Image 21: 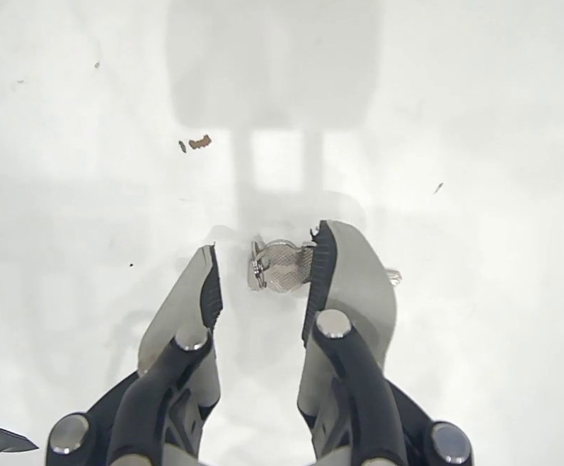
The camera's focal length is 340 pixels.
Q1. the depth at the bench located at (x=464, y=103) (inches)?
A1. about 4.6 inches

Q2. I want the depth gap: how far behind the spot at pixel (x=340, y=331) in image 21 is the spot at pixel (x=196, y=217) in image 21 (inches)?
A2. about 2.1 inches

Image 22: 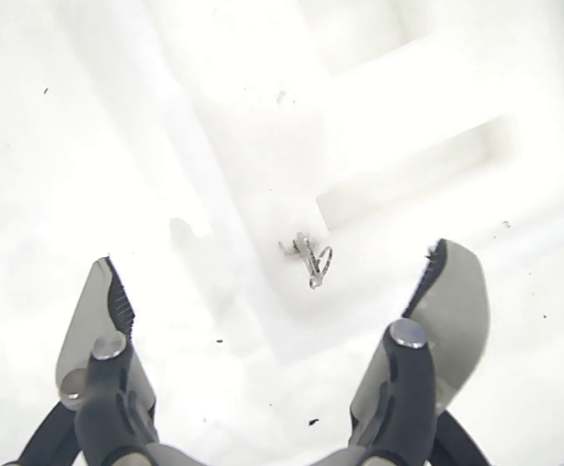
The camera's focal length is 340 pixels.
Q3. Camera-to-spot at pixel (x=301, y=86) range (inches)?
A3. about 6.1 inches

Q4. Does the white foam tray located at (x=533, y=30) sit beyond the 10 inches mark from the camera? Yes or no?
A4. no

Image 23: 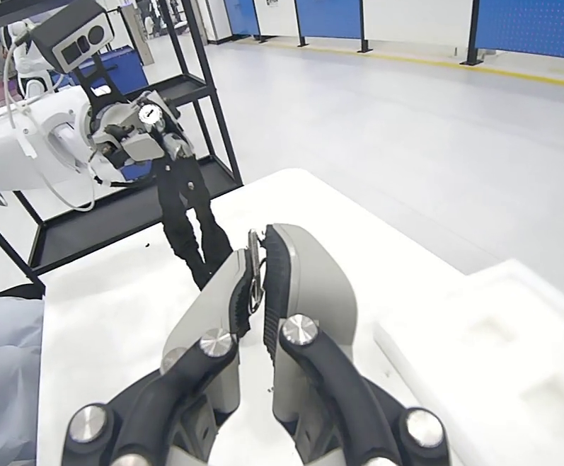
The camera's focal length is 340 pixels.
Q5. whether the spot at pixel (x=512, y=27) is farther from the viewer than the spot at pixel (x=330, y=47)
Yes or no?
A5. no

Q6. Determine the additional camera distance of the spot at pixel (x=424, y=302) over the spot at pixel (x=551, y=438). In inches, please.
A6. about 5.1 inches

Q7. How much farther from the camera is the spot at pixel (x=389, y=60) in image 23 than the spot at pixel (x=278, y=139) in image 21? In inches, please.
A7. 143.7 inches

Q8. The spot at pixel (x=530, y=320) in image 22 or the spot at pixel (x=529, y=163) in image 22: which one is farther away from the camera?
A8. the spot at pixel (x=530, y=320) in image 22

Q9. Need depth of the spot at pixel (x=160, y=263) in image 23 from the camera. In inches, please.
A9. about 24.5 inches

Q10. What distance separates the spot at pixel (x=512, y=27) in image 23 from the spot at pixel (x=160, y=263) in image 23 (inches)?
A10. about 145.7 inches

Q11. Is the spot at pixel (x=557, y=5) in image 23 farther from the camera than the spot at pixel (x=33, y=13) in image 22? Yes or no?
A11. yes

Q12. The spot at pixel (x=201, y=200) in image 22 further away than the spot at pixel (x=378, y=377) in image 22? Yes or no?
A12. yes

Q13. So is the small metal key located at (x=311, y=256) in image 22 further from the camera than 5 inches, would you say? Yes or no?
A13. yes

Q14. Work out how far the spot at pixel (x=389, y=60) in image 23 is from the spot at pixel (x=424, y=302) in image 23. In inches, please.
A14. about 158.5 inches

